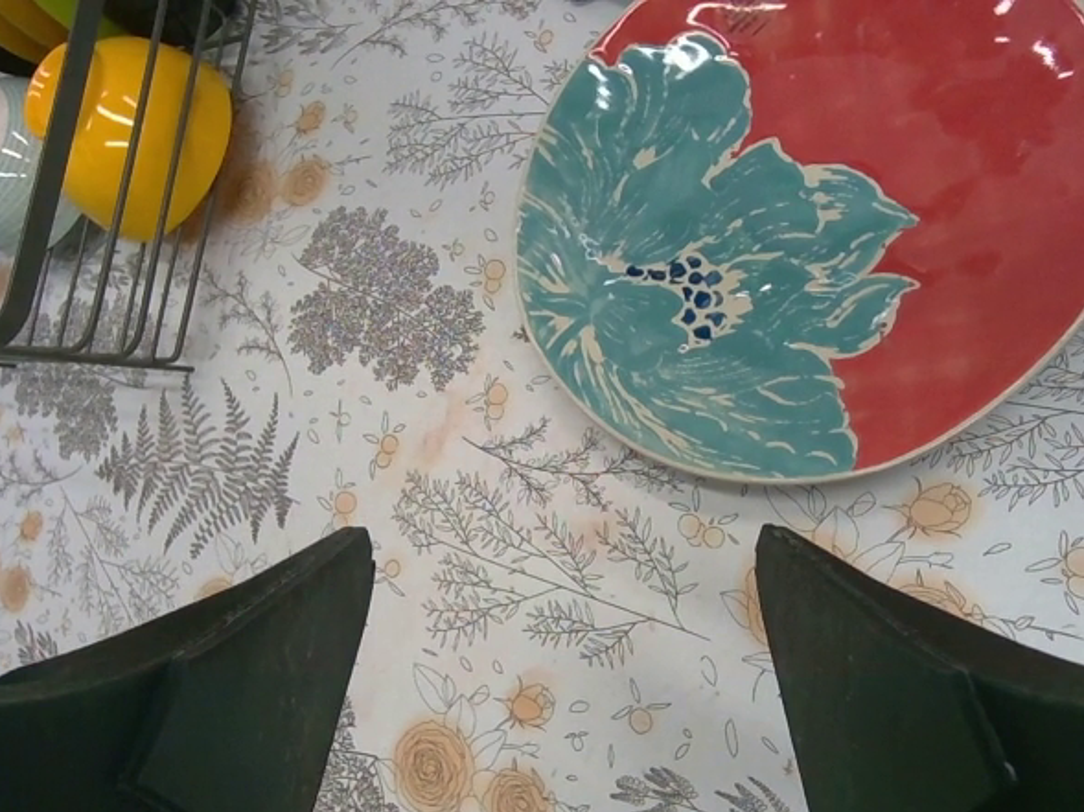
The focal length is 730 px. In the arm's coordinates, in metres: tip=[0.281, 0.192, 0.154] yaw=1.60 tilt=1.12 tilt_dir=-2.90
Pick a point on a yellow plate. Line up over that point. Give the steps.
Yellow plate: pixel (46, 32)
Going straight down, the gripper lands at: (715, 569)
Error right in the picture ~ -0.335 m
Error up in the picture ~ 0.291 m
Picture right, in the arm's axes = (cos(yaw), sin(yaw)) = (cos(1.60), sin(1.60)) = (-0.029, 1.000)
Picture up, in the arm's axes = (-sin(yaw), cos(yaw)) = (-1.000, -0.029)
Move = error right * picture right + error up * picture up = -0.335 * (-0.029, 1.000) + 0.291 * (-1.000, -0.029) = (-0.281, -0.343) m
Target = tip + move = (0.281, 0.192) + (-0.281, -0.343) = (0.000, -0.151) m
Distance to move = sqrt((-0.281)**2 + (-0.343)**2) = 0.443 m
Lined up before the move (within 0.02 m)? 0.443 >= 0.02, so no
